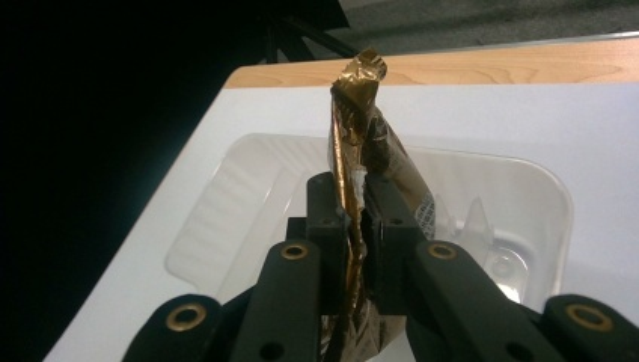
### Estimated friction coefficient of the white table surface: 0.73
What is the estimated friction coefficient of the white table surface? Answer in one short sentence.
The table surface's estimated friction coefficient is 0.73.

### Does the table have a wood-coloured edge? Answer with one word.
Yes

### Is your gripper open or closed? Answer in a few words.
Closed on a gold packet.

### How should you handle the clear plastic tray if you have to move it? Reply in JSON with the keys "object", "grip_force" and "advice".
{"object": "clear plastic tray", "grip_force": "light", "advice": "Pinch it by the rim and move it slowly, as thin plastic can bend or crack if squeezed hard."}

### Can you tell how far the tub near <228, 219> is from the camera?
It's about 27.9 cm away.

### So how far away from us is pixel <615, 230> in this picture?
The camera is 19.4 cm from pixel <615, 230>.

